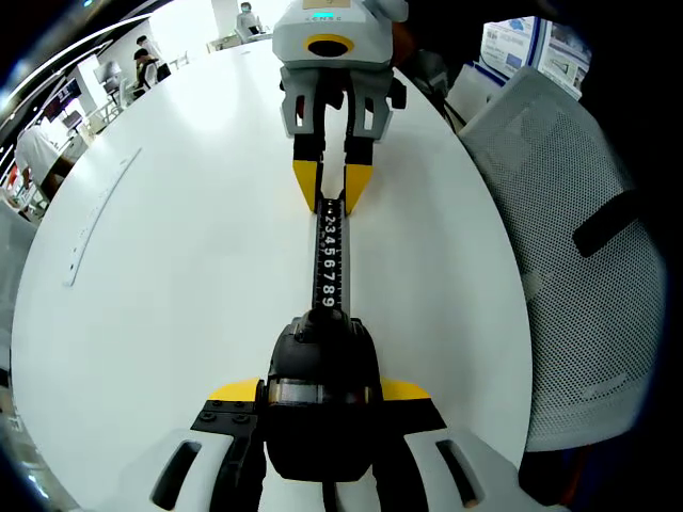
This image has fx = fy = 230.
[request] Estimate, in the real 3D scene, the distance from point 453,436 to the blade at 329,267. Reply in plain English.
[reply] About 138 millimetres.
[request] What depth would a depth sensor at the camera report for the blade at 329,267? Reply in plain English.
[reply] The depth is 170 millimetres.
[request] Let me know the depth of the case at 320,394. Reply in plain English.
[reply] Looks like 70 millimetres.
